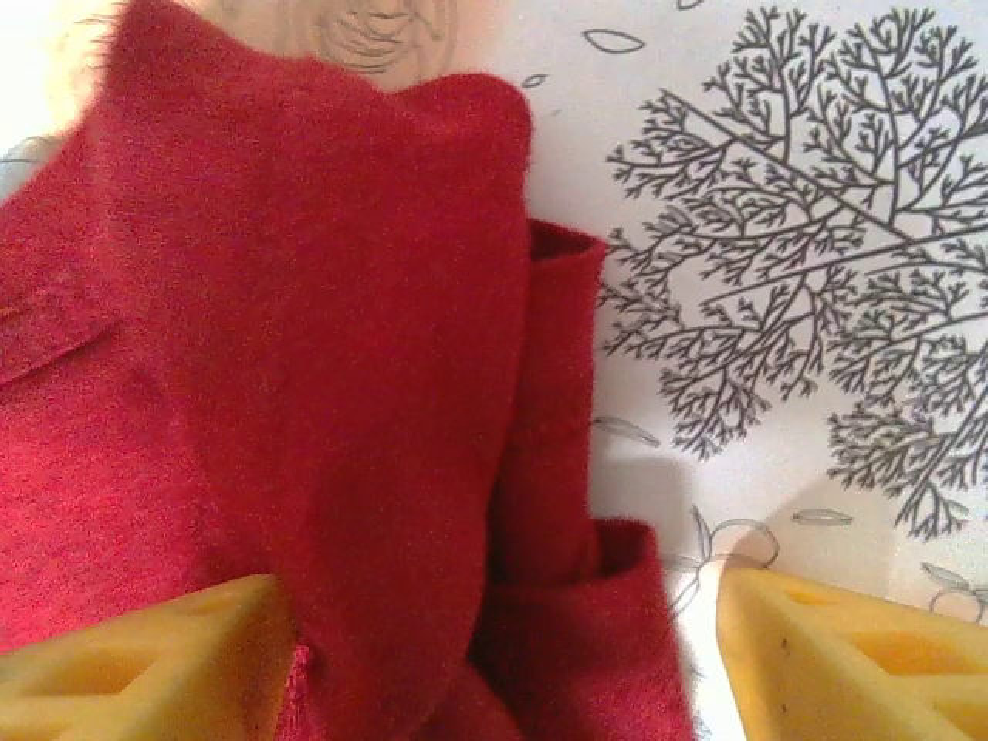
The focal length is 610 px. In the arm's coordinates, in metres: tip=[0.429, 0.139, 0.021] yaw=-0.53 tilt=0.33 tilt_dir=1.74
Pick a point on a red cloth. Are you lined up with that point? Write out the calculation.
Red cloth: pixel (297, 331)
Where the gripper would land: (506, 599)
Offset right in the image ≈ -0.021 m
Offset up in the image ≈ 0.043 m
Image right, in the arm's axes = (cos(yaw), sin(yaw)) = (cos(-0.53), sin(-0.53)) = (0.863, -0.506)
Image up, in the arm's axes = (-sin(yaw), cos(yaw)) = (0.506, 0.863)
Move = offset right * image right + offset up * image up = -0.021 * (0.863, -0.506) + 0.043 * (0.506, 0.863) = (0.004, 0.048) m
New position = tip + move = (0.429, 0.139) + (0.004, 0.048) = (0.433, 0.187) m
Distance to move = sqrt(0.004^2 + 0.048^2) = 0.048 m
Lined up (within 0.02 m)? 0.048 >= 0.02, so no
